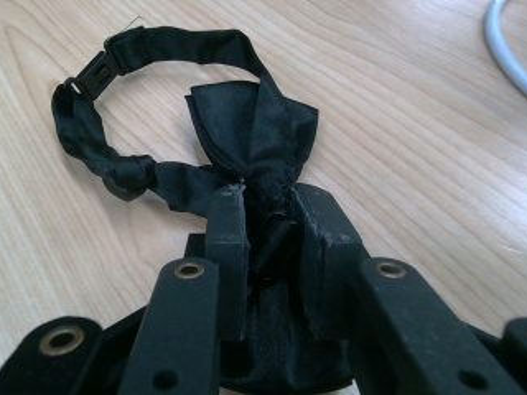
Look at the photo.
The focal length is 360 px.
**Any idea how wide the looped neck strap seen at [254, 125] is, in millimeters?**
88

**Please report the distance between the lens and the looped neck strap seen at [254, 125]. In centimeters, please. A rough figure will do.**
11

